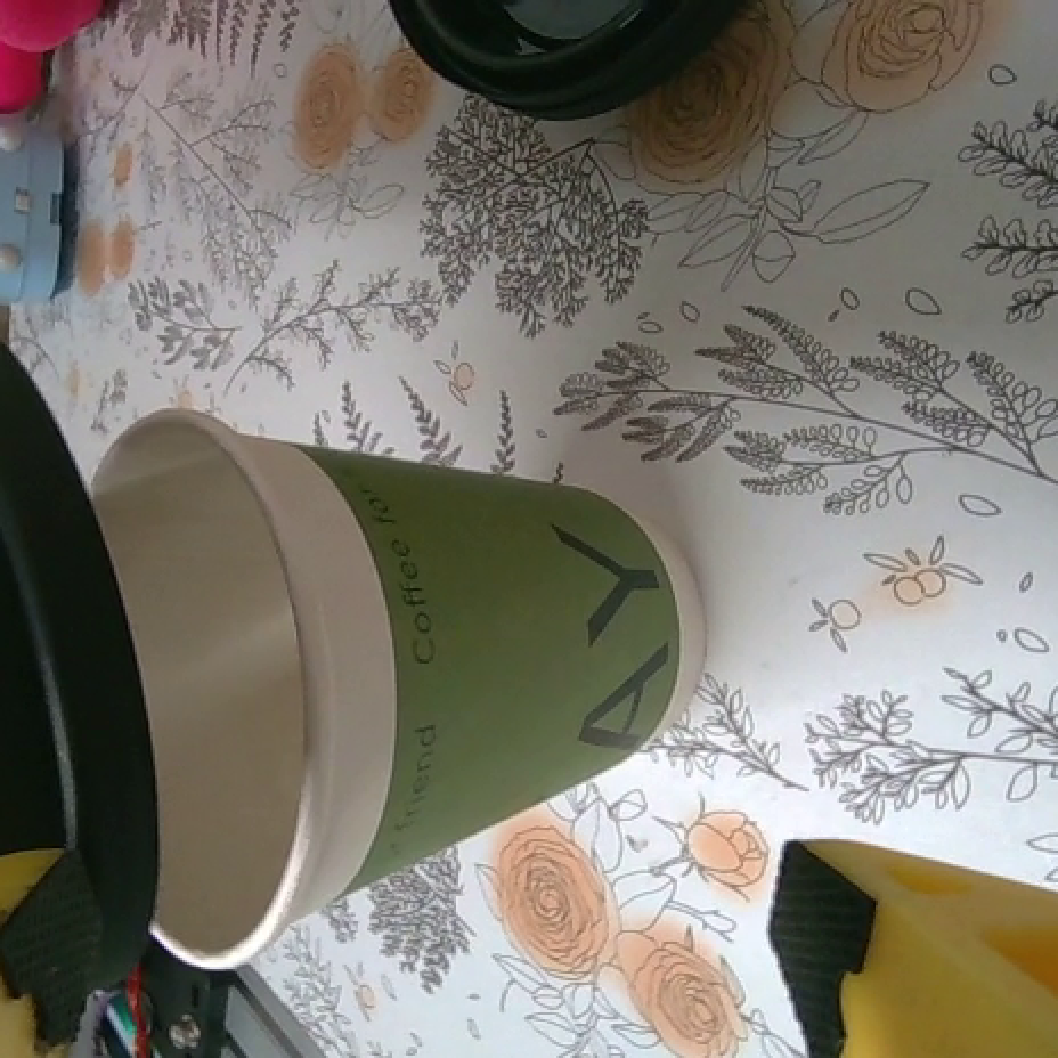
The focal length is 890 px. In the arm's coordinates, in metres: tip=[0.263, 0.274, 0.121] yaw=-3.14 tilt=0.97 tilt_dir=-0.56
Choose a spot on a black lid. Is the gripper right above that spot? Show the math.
Black lid: pixel (548, 58)
Going straight down, the gripper lands at: (894, 739)
Gap right in the picture ≈ -0.046 m
Gap up in the picture ≈ 0.134 m
Picture right, in the arm's axes = (cos(yaw), sin(yaw)) = (cos(-3.14), sin(-3.14)) = (-1.000, -0.002)
Picture up, in the arm's axes = (-sin(yaw), cos(yaw)) = (0.002, -1.000)
Move = gap right × picture right + gap up × picture up = -0.046 × (-1.000, -0.002) + 0.134 × (0.002, -1.000) = (0.046, -0.134) m
Target = tip + move = (0.263, 0.274) + (0.046, -0.134) = (0.309, 0.140) m
Length of the move = √(0.046² + (-0.134)²) = 0.142 m
Lined up (within 0.02 m)? 0.142 ≥ 0.02, so no
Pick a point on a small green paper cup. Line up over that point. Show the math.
Small green paper cup: pixel (391, 650)
Going straight down, the gripper lands at: (894, 739)
Gap right in the picture ≈ -0.025 m
Gap up in the picture ≈ 0.022 m
Picture right, in the arm's axes = (cos(yaw), sin(yaw)) = (cos(-3.14), sin(-3.14)) = (-1.000, -0.002)
Picture up, in the arm's axes = (-sin(yaw), cos(yaw)) = (0.002, -1.000)
Move = gap right × picture right + gap up × picture up = -0.025 × (-1.000, -0.002) + 0.022 × (0.002, -1.000) = (0.025, -0.022) m
Target = tip + move = (0.263, 0.274) + (0.025, -0.022) = (0.288, 0.252) m
Length of the move = √(0.025² + (-0.022)²) = 0.033 m
Lined up before the move (within 0.02 m)? 0.033 ≥ 0.02, so no
